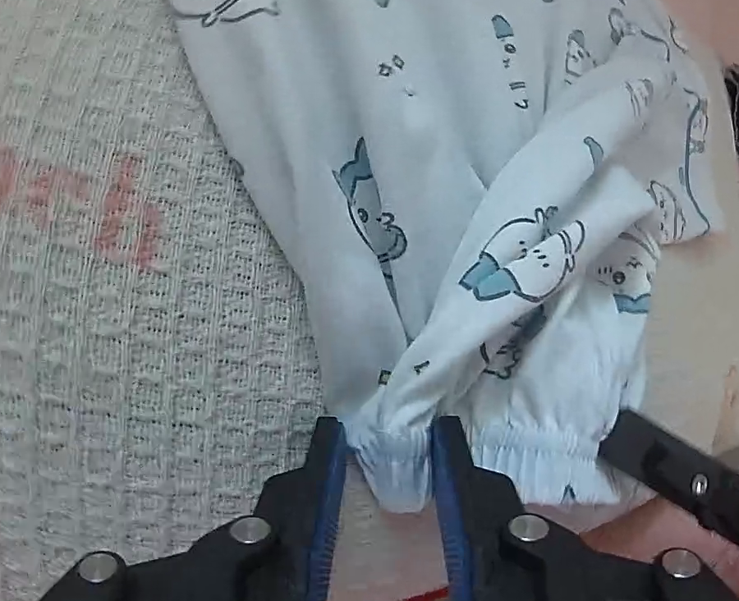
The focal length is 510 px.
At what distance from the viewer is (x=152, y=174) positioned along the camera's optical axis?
11.3cm

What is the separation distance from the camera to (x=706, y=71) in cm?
38.3

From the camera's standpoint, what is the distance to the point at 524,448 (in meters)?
0.146

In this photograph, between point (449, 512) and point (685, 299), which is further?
point (685, 299)

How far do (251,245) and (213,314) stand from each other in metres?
0.021

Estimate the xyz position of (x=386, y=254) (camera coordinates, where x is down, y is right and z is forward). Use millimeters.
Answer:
(-13, 5, 141)

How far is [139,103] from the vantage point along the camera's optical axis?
111 millimetres

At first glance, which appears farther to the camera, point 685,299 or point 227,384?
point 685,299

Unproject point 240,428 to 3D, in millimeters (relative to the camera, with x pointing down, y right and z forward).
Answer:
(32, -32, 121)

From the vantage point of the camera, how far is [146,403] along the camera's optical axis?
0.109 m

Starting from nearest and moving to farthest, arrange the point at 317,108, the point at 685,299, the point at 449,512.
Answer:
the point at 449,512
the point at 317,108
the point at 685,299

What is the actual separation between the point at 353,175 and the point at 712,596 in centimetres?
12.9

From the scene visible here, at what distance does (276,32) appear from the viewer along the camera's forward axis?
123mm

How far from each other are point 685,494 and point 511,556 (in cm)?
11.2

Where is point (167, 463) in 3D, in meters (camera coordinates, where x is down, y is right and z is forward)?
(0.039, -0.049, 0.110)

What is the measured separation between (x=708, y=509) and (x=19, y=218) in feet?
0.719

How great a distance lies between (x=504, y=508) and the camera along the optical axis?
0.085 metres

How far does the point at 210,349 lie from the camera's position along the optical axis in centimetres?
11.8

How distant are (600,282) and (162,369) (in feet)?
0.462

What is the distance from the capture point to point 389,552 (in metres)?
0.142

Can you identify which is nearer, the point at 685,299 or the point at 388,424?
the point at 388,424

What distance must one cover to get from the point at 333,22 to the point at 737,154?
47.3 cm

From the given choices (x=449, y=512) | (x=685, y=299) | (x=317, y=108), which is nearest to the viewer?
(x=449, y=512)
